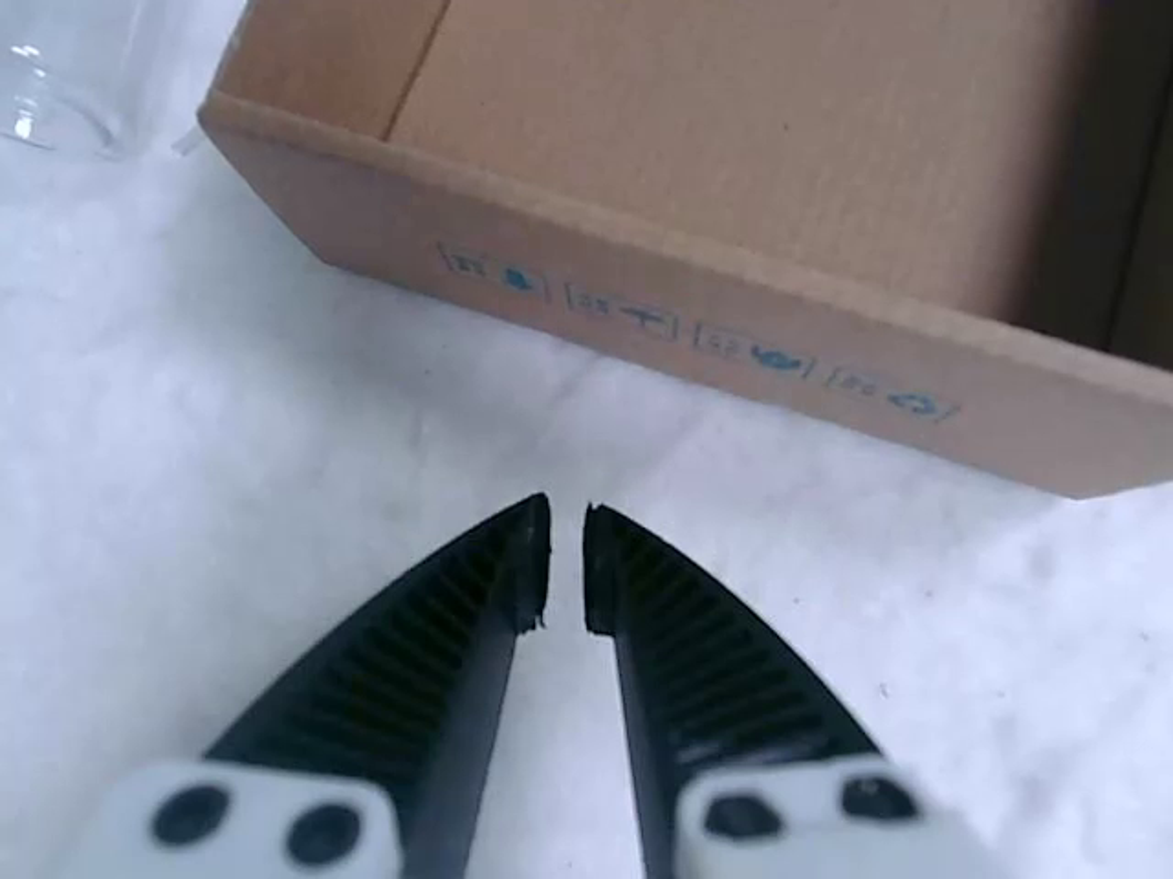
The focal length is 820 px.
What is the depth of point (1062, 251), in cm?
17.0
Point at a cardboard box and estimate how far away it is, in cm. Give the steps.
Position in the image: (849, 211)
Opposite edges: (312, 248), (1131, 248)
Size in the image = 1131 - 312 = 819 px
Physical size: about 16.5 cm
Distance = focal length * physical size / size in the image = 820 * 16.5 / 819 = 16.5 cm
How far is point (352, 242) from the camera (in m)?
0.152
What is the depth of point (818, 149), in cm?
18.0
